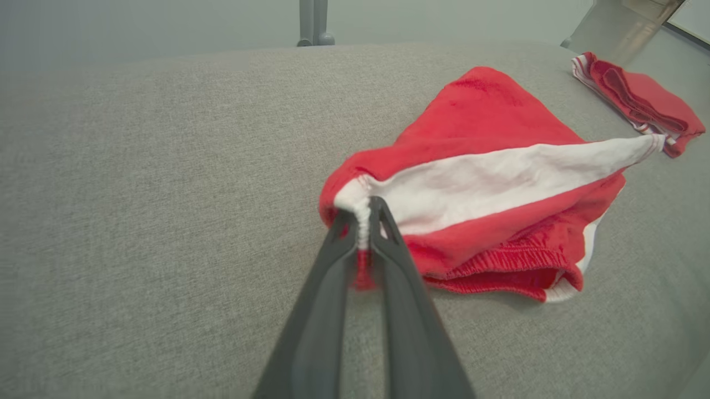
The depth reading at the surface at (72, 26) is four hundred thirty-nine millimetres.
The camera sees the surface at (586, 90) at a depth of three hundred ninety-six millimetres.
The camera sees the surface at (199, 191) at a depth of one hundred eighty-five millimetres.
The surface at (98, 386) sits one hundred nineteen millimetres from the camera.
